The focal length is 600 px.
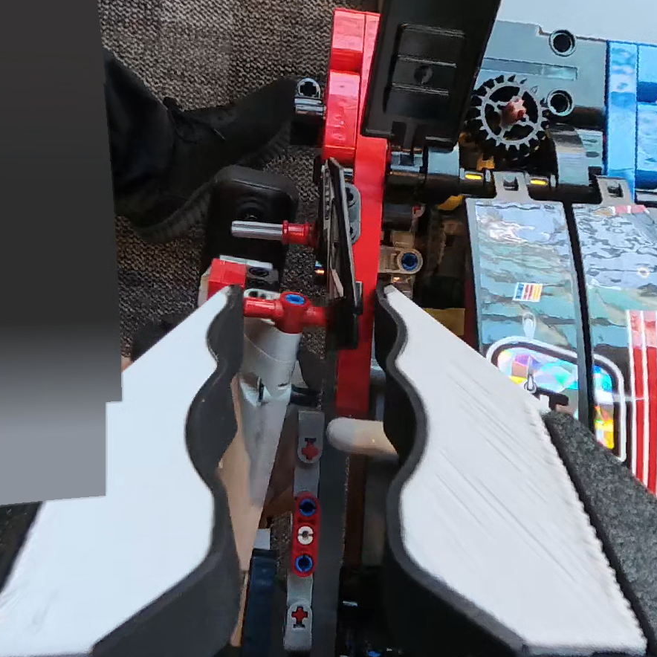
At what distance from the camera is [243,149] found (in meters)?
0.788

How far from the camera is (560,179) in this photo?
154 mm

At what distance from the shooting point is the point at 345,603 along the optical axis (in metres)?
0.173

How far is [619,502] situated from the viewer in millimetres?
80

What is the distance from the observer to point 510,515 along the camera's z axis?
0.077m

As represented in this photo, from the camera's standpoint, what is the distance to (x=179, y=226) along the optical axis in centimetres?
80.4

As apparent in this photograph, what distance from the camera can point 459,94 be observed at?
0.467ft
